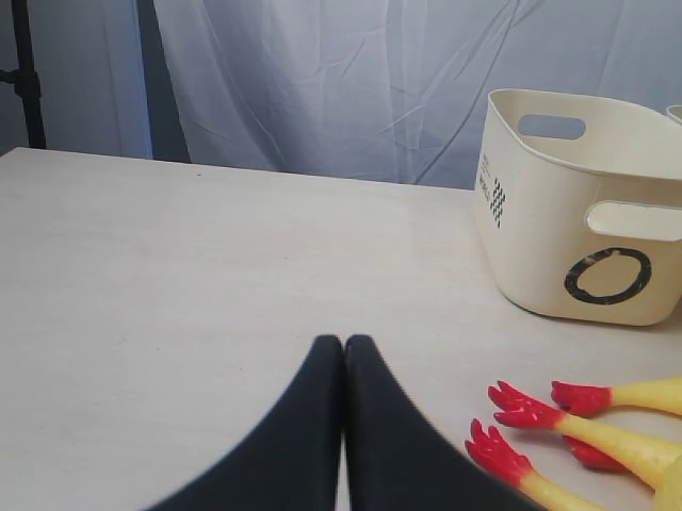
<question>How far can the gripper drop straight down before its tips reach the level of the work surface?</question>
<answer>193 mm</answer>
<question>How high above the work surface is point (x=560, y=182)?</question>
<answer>132 mm</answer>
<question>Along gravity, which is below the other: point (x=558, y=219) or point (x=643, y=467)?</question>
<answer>Point (x=643, y=467)</answer>
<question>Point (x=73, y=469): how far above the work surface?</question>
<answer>0 mm</answer>
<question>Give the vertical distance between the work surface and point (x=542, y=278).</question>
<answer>45 mm</answer>
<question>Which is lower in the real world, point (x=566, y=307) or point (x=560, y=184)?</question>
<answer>Point (x=566, y=307)</answer>
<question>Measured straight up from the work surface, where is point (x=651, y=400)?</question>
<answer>16 mm</answer>
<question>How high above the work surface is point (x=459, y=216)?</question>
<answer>0 mm</answer>
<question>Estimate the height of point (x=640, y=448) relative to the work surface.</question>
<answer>43 mm</answer>
